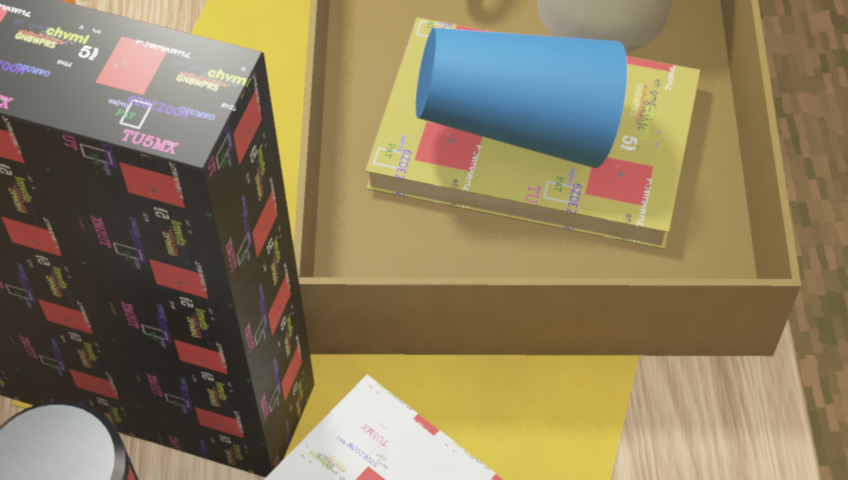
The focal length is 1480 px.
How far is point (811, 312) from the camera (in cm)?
156.8
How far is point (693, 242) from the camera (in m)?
0.854
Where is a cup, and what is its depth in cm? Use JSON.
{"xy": [526, 90], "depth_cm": 80.2}
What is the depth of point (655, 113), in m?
0.882
